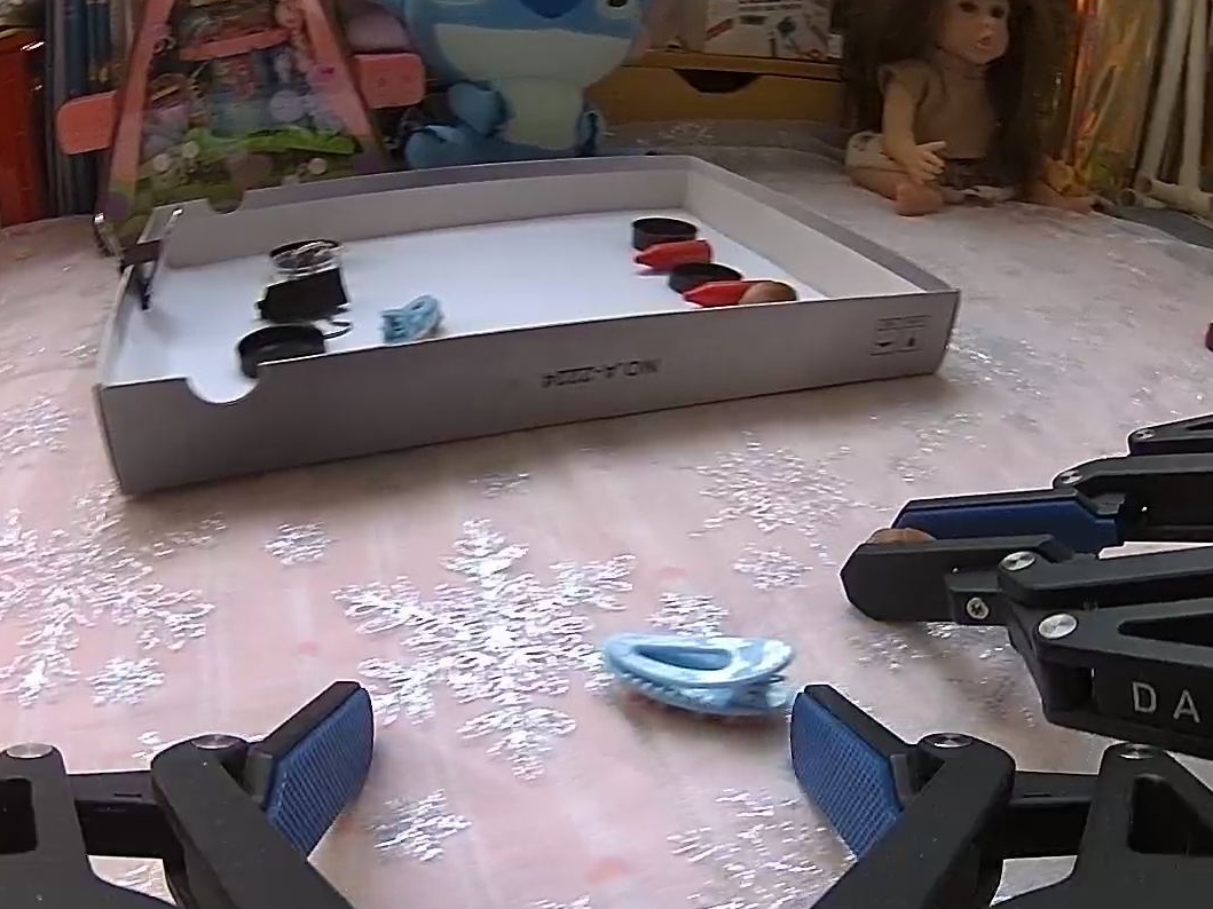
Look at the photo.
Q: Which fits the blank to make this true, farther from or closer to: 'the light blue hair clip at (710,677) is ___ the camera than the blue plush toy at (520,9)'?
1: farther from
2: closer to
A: 2
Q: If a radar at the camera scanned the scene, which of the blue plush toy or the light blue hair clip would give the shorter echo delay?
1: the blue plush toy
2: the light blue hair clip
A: 2
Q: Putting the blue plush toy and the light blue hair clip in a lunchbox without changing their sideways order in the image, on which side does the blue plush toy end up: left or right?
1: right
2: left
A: 2
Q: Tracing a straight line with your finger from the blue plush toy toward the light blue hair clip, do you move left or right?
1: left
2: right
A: 2
